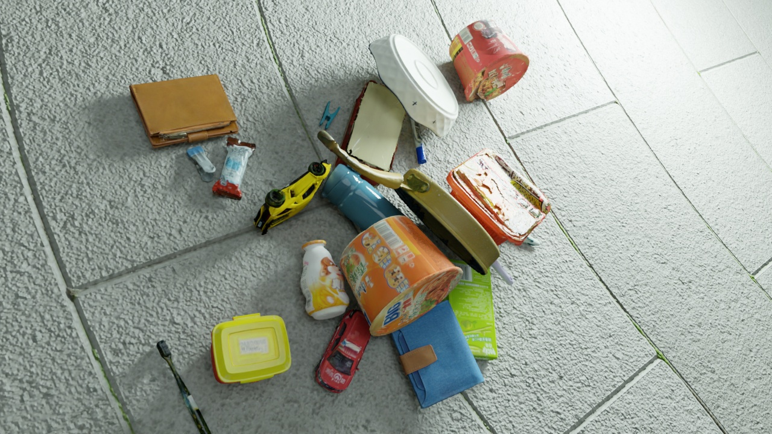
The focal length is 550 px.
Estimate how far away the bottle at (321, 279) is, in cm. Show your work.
Endpoints: (311, 240), (330, 318)
Actual size: about 11.4 cm
Size in the image = sqrt((330 - 311)^2 + (318 - 240)^2) = 80 px
Distance = focal length * actual size / size in the image = 550 * 11.4 / 80 = 78.4 cm
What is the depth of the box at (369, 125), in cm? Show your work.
Endpoints: (388, 88), (364, 164)
Actual size: about 13.2 cm
Size in the image = sqrt((388 - 364)^2 + (164 - 88)^2) = 80 px
Distance = focal length * actual size / size in the image = 550 * 13.2 / 80 = 90.8 cm
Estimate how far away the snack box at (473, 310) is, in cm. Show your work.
Endpoints: (467, 264), (476, 359)
Actual size: about 15.3 cm
Size in the image = sqrt((476 - 467)^2 + (359 - 264)^2) = 95 px
Distance = focal length * actual size / size in the image = 550 * 15.3 / 95 = 88.6 cm
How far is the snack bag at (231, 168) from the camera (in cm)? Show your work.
Endpoints: (241, 141), (225, 197)
Actual size: about 8.6 cm
Size in the image = sqrt((241 - 225)^2 + (197 - 141)^2) = 58 px
Distance = focal length * actual size / size in the image = 550 * 8.6 / 58 = 81.6 cm
